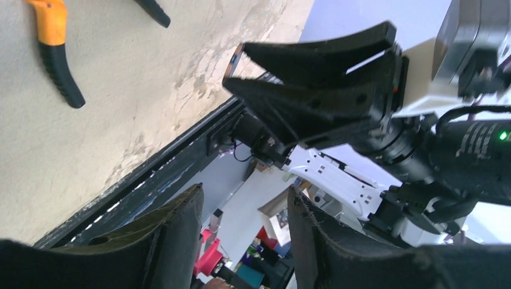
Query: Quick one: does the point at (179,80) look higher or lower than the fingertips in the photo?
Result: In the photo, the point at (179,80) appears higher than the fingertips.
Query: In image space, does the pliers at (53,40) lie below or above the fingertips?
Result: In the picture, the pliers at (53,40) is above the fingertips.
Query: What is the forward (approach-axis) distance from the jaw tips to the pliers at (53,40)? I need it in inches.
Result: 3.2 in.
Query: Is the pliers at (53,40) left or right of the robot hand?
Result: Left for the pliers at (53,40).
